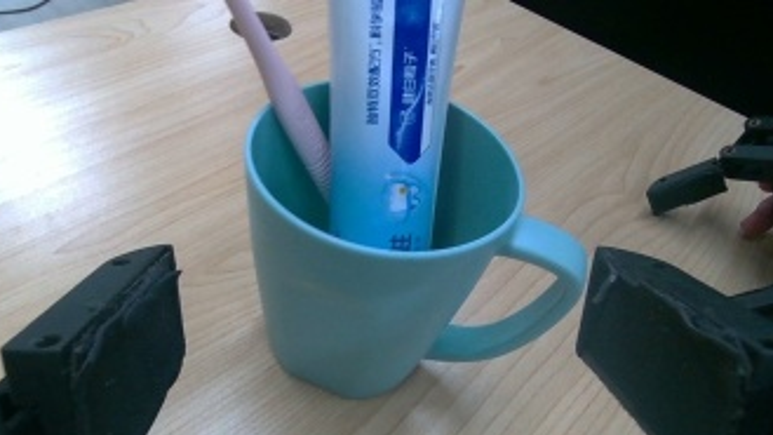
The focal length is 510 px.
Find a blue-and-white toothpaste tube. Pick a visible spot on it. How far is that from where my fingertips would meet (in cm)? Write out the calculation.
Where the fingertips would meet: at (395, 291), depth ≈ 11.2 cm
Blue-and-white toothpaste tube: at (384, 116), depth ≈ 15.2 cm
Forward = object depth − fingertip depth = 15.2 − 11.2 = 4.0 cm
Right of the fingertips ≈ 0.0 cm
Down from the fingertips ≈ -5.1 cm
Total distance = √(forward² + right² + down²) = √(4.0² + 0.0² + (-5.1)²) = 6.5 cm
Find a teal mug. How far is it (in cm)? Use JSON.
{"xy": [370, 292], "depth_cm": 14.8}
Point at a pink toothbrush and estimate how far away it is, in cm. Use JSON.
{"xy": [280, 81], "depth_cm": 16.1}
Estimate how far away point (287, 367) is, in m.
0.214
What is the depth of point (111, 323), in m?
0.075
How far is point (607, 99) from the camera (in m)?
0.407
